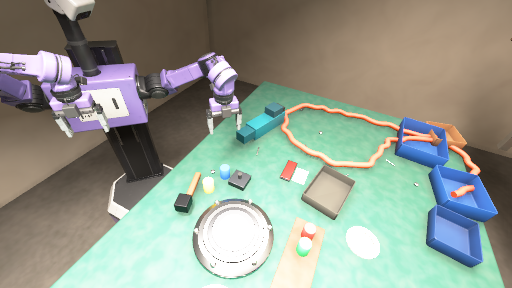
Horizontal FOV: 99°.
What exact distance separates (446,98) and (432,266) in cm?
227.8

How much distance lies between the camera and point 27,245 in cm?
145.1

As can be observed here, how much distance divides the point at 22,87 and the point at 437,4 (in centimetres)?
292.1

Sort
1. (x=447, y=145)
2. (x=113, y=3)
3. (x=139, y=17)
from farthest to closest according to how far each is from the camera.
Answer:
(x=139, y=17) → (x=113, y=3) → (x=447, y=145)

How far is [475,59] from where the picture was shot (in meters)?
2.07

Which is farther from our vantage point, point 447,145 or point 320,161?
point 447,145

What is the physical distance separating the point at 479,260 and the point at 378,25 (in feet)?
7.29

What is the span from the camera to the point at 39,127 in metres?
1.68

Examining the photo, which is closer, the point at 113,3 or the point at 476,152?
the point at 113,3

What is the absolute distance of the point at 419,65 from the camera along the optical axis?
7.484 ft

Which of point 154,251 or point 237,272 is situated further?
point 154,251

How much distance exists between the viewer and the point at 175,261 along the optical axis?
755mm

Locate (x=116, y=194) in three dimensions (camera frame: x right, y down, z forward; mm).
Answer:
(-939, 340, 1490)

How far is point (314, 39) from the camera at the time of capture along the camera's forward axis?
8.427ft

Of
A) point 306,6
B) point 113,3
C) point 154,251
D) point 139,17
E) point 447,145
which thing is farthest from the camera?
point 306,6

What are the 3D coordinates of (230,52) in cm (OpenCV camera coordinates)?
(-36.3, -130.2, 314.8)

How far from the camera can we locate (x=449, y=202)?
93.4 centimetres

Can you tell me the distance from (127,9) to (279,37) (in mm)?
1627

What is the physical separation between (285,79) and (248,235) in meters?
2.58

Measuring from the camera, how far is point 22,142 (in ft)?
5.31

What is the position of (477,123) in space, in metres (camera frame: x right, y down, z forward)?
(2.364, -0.219, 2.361)

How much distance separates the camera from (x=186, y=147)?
221.9cm

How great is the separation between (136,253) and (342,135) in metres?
1.17
